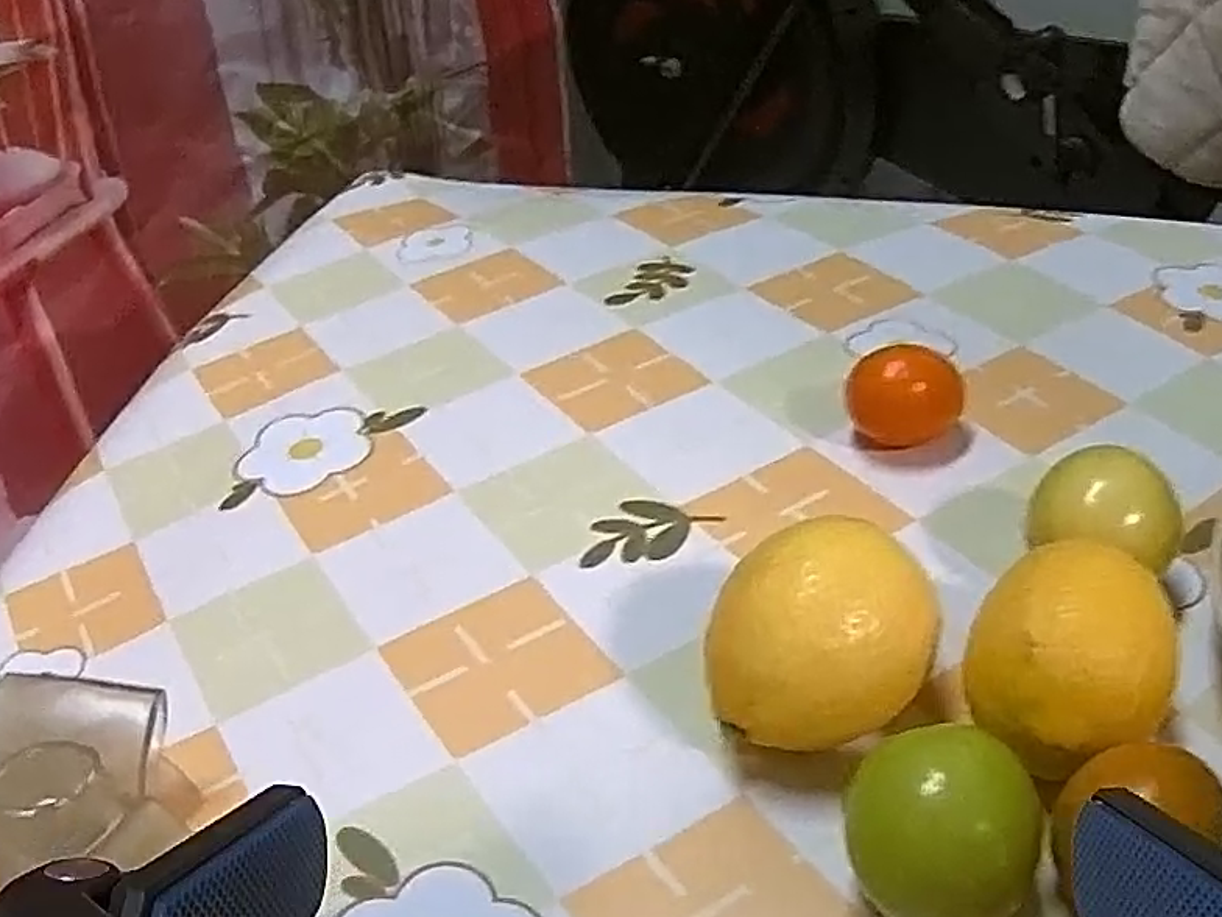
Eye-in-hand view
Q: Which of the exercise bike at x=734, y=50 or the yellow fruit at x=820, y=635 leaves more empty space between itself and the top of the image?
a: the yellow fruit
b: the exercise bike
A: a
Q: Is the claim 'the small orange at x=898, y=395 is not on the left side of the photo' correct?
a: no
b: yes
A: b
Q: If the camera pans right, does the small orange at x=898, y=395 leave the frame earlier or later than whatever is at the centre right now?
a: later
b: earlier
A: a
